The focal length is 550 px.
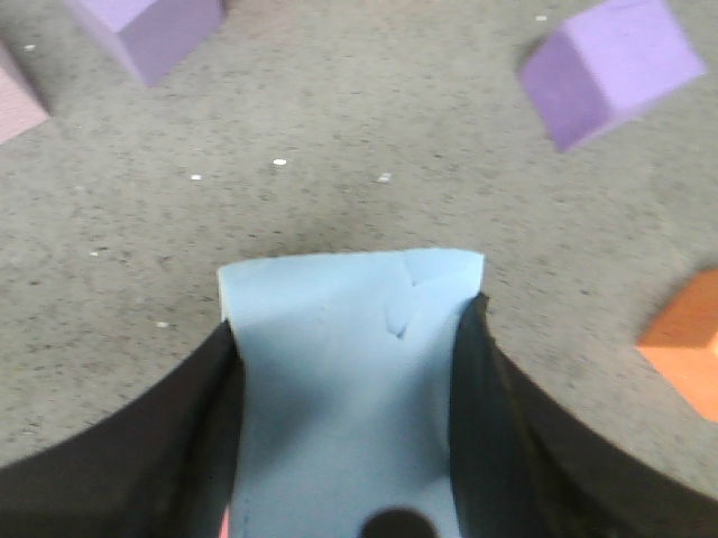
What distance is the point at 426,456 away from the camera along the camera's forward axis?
11.7 cm

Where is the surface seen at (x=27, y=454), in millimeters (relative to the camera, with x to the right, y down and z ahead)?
(-164, 104, 273)

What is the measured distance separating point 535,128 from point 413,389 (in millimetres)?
262

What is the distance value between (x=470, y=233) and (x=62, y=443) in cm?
27.2

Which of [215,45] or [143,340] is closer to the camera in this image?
[143,340]

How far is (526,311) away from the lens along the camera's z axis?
318 mm

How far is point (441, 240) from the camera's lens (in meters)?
0.320

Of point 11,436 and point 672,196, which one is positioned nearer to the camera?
point 11,436

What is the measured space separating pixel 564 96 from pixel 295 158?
6.10 inches

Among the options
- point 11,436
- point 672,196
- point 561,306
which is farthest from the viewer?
point 672,196

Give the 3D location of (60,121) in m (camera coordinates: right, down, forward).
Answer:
(-0.165, -0.067, 0.304)

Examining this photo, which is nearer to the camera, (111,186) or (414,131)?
(111,186)

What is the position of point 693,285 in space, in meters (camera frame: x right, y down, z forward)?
(0.195, 0.024, 0.325)

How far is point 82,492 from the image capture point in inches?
2.45

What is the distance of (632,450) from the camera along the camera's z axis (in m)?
0.311

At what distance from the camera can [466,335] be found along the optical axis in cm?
11.5

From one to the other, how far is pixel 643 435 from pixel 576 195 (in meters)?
0.142

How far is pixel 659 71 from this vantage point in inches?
11.26

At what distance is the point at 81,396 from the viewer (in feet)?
0.920

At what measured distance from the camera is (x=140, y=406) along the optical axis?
0.083 meters

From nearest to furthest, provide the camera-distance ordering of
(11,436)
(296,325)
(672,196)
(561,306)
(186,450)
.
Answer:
(186,450) < (296,325) < (11,436) < (561,306) < (672,196)

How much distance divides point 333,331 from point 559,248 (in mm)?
247

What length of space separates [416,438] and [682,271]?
0.933 feet
